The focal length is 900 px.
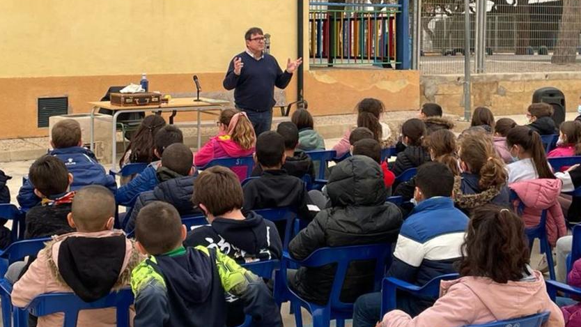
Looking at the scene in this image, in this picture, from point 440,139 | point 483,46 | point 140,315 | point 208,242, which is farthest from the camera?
point 483,46

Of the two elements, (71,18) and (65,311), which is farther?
(71,18)

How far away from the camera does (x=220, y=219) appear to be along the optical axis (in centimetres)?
379

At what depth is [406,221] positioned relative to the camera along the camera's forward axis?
12.7 feet

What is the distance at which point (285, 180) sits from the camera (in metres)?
4.93

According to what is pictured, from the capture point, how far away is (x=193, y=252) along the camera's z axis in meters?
3.25

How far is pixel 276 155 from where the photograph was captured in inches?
198

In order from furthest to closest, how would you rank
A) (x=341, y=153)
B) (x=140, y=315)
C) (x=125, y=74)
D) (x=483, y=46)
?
(x=483, y=46) > (x=125, y=74) > (x=341, y=153) > (x=140, y=315)

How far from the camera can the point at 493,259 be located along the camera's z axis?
3121 mm

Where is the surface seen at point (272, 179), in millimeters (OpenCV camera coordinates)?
(-101, 88, 4934)

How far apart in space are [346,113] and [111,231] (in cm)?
1143

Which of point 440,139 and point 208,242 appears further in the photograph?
point 440,139

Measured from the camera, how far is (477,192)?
494cm

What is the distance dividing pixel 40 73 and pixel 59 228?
7981 millimetres

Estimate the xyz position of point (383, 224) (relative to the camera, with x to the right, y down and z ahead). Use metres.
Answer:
(0.43, 0.28, 4.12)

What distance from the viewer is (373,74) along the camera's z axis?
1507cm

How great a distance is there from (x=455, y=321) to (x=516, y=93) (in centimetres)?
1424

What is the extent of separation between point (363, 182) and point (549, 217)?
1.88 meters

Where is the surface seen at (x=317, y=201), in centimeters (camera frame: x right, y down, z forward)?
(16, 23, 551)

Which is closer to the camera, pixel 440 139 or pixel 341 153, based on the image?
pixel 440 139

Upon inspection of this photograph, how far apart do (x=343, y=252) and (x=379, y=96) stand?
1127 cm

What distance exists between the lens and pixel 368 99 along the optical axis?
7.57 meters

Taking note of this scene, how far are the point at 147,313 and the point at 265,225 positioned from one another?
100 centimetres
